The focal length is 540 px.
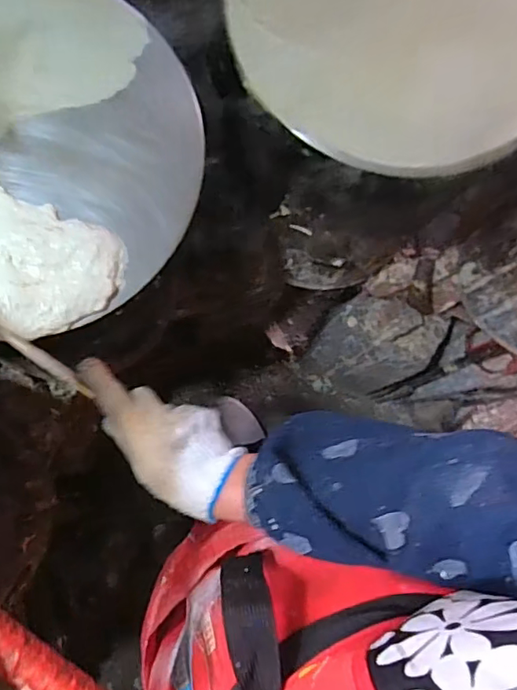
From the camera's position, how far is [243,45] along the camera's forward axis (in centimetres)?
62.1

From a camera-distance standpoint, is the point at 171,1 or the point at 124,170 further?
the point at 171,1

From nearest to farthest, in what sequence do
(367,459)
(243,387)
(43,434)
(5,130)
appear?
1. (367,459)
2. (5,130)
3. (43,434)
4. (243,387)

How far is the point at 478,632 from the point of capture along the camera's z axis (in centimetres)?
22.2

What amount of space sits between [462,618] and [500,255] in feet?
2.517

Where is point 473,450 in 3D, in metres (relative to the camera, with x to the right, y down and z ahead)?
(0.135, 0.071, 0.359)

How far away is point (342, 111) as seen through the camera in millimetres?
648

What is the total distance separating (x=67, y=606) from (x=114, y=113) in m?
1.088

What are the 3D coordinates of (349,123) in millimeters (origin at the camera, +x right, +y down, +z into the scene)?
(94, -236, 649)

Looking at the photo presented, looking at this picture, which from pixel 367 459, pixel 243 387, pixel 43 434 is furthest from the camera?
pixel 243 387

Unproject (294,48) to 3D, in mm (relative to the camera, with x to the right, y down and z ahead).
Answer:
(33, -311, 638)

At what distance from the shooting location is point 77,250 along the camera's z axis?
0.521m

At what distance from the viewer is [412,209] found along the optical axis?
0.760m

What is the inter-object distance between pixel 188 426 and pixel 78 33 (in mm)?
421

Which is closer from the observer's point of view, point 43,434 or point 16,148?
point 16,148

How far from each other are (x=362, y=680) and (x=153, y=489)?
0.892 ft

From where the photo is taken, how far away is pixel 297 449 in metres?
0.444

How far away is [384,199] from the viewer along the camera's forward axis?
2.429 ft

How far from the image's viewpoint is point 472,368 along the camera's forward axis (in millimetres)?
1106

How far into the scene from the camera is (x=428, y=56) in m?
0.668

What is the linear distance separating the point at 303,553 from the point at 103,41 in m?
0.538

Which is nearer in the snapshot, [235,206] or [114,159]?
[114,159]

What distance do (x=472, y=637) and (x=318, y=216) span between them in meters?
0.597
